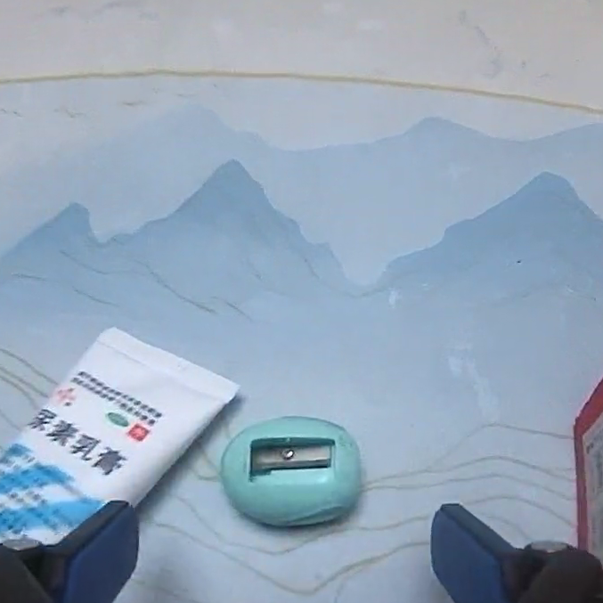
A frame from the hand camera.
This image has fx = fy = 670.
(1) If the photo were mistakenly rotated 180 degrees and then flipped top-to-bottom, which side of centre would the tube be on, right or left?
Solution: right
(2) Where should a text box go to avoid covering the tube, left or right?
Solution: right
